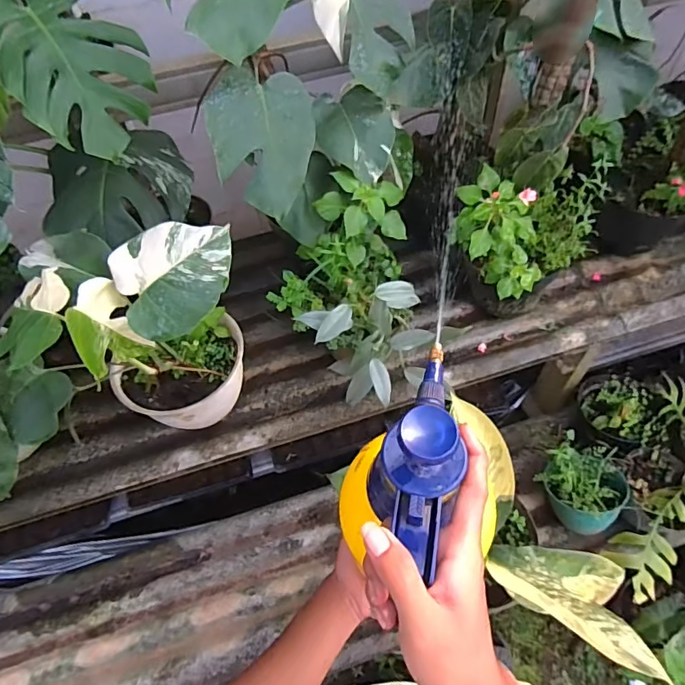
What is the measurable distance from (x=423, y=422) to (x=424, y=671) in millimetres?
128

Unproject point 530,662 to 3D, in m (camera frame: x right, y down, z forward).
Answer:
(0.487, 0.829, 1.245)

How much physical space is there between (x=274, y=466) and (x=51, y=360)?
58.1cm

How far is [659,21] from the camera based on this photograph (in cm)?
90.1

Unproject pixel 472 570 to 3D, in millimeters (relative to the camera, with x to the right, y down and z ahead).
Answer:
(74, 129, 272)

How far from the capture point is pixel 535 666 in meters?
1.239

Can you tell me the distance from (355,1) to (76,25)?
37.5 centimetres

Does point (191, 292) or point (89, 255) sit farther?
point (89, 255)

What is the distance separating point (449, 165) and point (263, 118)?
510 mm

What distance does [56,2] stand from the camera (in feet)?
2.060

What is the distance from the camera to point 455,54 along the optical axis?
76.7 centimetres

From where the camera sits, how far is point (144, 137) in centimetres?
76.4

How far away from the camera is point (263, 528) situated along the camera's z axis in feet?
3.475

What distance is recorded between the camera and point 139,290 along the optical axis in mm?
579

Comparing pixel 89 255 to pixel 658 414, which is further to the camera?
pixel 658 414

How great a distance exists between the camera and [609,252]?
103.7 cm

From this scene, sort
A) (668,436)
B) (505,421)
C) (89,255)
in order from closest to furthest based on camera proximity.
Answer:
(89,255), (668,436), (505,421)

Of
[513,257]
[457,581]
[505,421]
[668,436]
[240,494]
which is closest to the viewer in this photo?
[457,581]

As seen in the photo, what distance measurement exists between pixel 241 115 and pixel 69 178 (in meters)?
0.325

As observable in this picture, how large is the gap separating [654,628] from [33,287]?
4.578 feet

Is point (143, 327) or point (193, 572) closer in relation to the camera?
point (143, 327)

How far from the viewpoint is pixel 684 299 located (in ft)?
3.177

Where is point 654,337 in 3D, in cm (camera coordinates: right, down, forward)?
(81.9, -1.3, 126.1)
